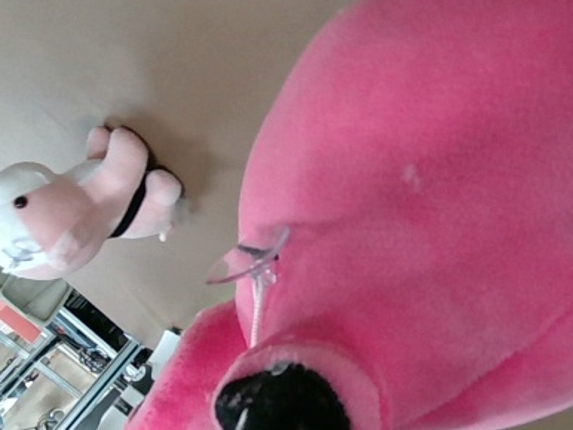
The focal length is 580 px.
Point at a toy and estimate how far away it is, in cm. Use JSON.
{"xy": [509, 190], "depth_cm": 15.4}
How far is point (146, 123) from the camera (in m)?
0.535
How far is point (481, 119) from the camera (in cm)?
15.5
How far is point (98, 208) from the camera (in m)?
0.548
